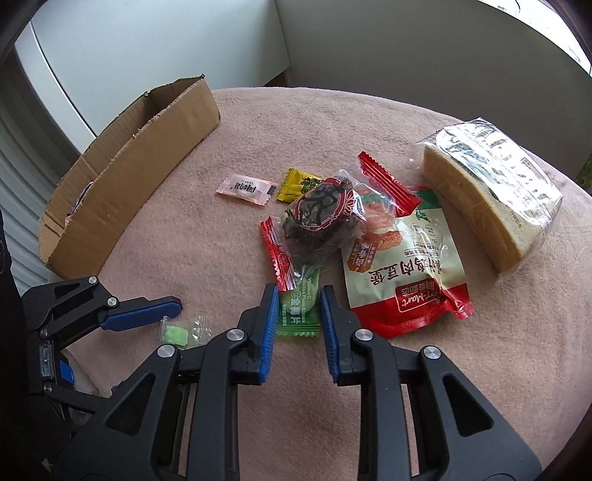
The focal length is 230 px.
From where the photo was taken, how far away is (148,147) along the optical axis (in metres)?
0.169

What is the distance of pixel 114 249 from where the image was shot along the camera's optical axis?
0.563 ft

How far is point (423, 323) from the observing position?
99mm

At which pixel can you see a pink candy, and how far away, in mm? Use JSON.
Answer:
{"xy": [246, 188], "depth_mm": 170}

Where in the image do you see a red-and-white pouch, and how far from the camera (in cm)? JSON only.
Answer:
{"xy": [403, 273], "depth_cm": 10.9}

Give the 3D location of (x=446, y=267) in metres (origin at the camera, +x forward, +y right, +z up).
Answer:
(0.109, 0.085, -0.020)

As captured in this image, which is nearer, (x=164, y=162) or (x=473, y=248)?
(x=473, y=248)

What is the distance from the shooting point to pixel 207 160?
0.207m

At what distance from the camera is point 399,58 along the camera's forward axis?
0.446 meters

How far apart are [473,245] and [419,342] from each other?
7.4cm

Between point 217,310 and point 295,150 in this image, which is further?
point 295,150

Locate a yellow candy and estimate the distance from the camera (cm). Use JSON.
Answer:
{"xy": [298, 183], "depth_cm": 16.2}

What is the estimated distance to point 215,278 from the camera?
0.140 m

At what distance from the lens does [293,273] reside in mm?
126

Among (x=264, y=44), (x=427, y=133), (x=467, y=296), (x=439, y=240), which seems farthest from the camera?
(x=264, y=44)

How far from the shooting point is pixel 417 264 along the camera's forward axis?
0.108 metres

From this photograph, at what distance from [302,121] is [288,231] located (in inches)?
5.39

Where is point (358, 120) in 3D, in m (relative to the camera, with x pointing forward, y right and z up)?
(0.198, 0.060, 0.111)

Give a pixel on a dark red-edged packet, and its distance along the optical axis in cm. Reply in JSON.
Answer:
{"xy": [318, 218], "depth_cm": 11.8}

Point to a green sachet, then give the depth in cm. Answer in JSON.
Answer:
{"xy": [300, 310], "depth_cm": 11.8}

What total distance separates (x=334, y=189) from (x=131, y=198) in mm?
188

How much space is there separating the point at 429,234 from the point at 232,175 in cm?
15.7

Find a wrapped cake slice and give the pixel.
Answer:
(492,195)
